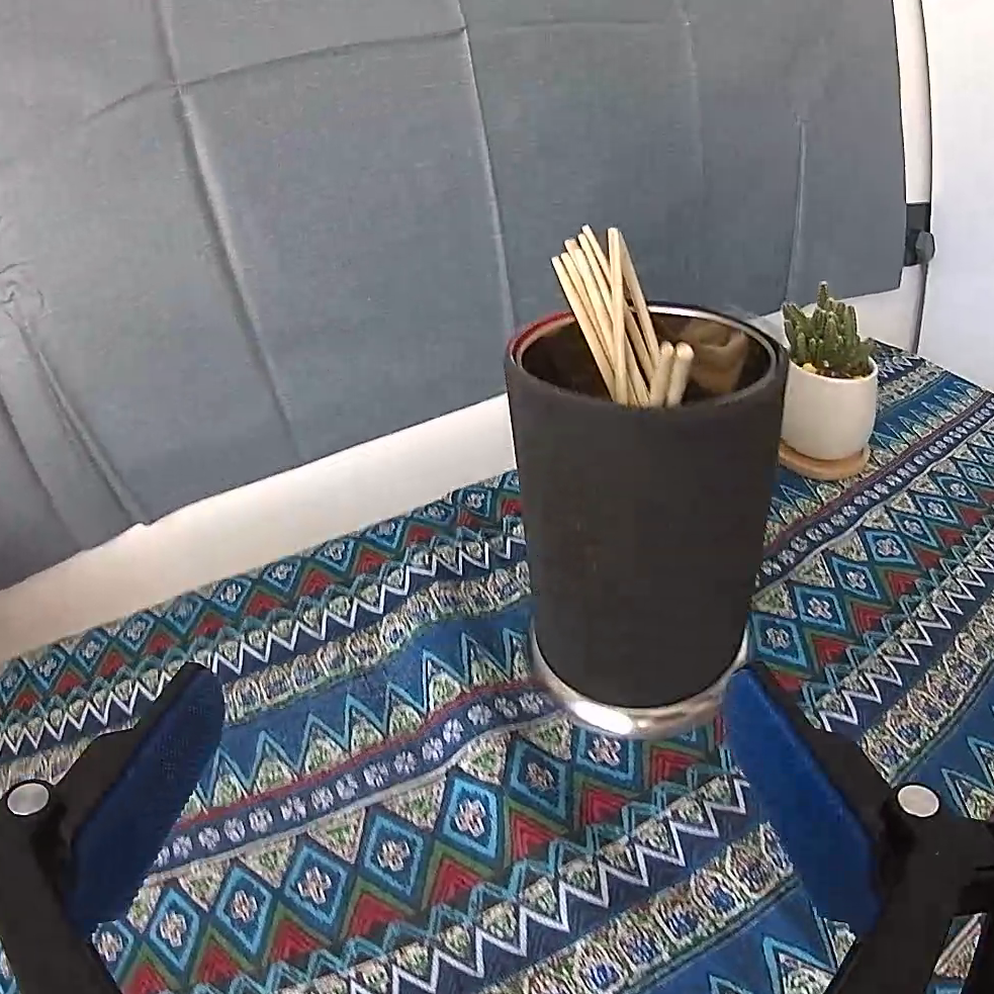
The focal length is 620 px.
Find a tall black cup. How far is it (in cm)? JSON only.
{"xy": [643, 544], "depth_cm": 21.6}
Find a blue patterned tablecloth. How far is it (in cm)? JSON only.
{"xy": [433, 888], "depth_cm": 21.7}
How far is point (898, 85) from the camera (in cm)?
51.1
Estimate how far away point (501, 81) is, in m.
0.388
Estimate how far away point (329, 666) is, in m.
0.325
